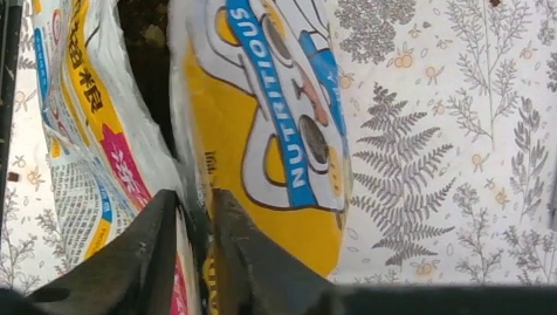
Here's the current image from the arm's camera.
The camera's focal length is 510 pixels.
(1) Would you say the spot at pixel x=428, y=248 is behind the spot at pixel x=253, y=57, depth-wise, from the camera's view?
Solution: Yes.
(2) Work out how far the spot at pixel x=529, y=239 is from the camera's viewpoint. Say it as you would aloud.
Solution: Fifty centimetres.
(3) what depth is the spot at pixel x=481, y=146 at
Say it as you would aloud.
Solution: Forty-eight centimetres.
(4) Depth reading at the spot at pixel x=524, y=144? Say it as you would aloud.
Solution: Forty-nine centimetres.
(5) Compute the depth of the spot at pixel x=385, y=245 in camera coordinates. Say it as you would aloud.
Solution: Forty-six centimetres.
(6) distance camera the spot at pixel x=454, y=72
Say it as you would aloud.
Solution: Forty-seven centimetres.
